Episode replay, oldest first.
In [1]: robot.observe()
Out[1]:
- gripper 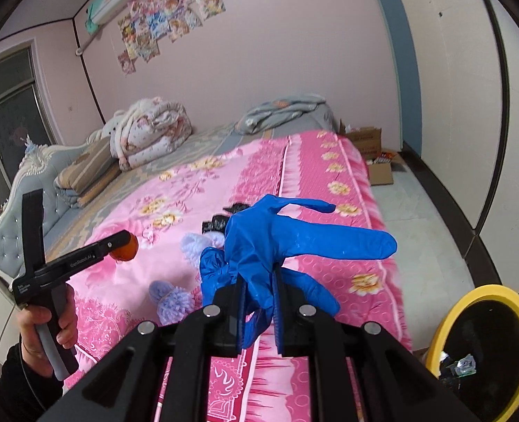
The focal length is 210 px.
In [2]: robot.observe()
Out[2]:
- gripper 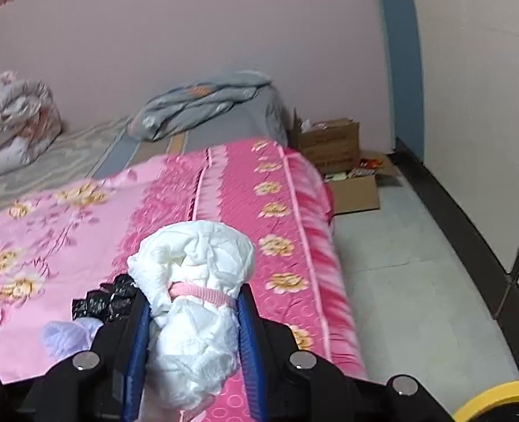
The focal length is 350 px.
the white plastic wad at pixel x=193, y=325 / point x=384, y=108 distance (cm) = 185
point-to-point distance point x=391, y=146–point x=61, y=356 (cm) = 186
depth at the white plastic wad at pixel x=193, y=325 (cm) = 10
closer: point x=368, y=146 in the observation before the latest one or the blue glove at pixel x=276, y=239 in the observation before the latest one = blue glove at pixel x=276, y=239 in the observation before the latest one
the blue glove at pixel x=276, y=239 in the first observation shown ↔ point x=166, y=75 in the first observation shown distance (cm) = 208
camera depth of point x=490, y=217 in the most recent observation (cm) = 93
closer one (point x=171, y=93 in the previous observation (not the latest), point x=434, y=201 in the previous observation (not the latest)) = point x=434, y=201 in the previous observation (not the latest)
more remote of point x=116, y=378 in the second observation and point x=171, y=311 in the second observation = point x=171, y=311 in the second observation
